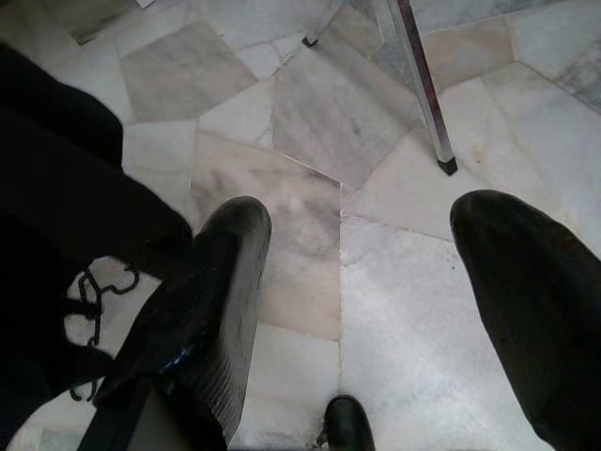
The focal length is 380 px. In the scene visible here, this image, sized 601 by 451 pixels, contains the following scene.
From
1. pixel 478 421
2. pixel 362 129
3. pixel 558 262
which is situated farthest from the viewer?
pixel 362 129

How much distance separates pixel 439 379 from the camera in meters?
0.603

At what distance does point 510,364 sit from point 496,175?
2.259ft

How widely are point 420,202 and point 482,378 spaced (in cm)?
30.6

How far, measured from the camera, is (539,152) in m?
0.683

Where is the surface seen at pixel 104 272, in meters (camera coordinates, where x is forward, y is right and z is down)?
(0.746, -0.390, 0.104)

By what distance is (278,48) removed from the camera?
0.834 metres

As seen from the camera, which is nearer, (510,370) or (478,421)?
(510,370)

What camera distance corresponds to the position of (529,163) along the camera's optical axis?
2.232ft

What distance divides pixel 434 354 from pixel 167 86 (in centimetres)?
77.3

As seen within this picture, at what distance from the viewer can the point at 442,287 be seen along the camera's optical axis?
0.640m

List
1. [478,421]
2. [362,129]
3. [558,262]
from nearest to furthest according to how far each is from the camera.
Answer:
[558,262] → [478,421] → [362,129]

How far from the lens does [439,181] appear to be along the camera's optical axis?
69.2cm

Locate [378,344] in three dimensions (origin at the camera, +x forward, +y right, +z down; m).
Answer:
(0.630, 0.130, 0.207)

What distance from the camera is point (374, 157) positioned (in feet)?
2.378

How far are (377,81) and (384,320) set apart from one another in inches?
18.64

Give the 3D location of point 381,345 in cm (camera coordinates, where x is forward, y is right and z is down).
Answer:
(62.9, 13.5, 20.8)

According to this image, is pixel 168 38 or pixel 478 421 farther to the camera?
pixel 168 38

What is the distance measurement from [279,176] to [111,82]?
486 millimetres

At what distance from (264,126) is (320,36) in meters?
0.243

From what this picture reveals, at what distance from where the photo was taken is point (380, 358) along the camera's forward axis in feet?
2.046

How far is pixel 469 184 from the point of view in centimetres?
68.3

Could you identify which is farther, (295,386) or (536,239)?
(295,386)
